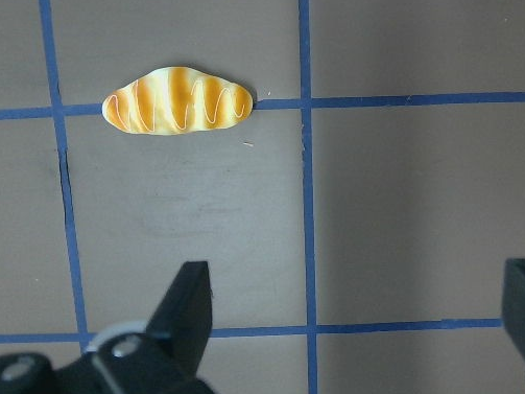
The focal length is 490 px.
> How wide is the toy bread roll, so I know how far to open the claw?
6.0 cm.
> Looking at this picture, how long is the toy bread roll?
13.6 cm.
> What distance separates the toy bread roll from the camera?
44.3 cm.
